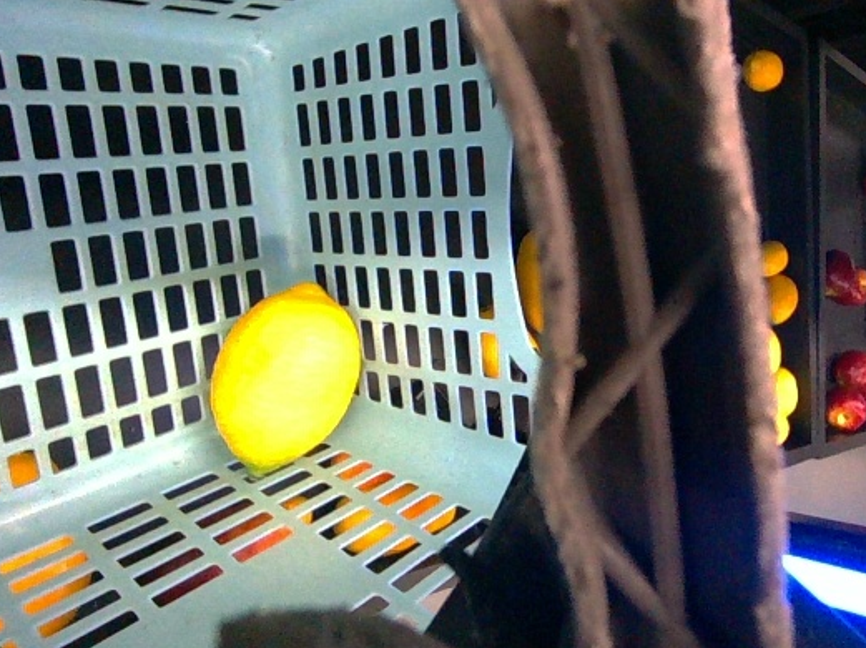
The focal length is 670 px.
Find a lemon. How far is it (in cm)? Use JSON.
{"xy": [288, 373], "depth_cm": 29.5}
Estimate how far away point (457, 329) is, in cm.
29.6
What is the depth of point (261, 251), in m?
0.33
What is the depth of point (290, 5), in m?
0.29
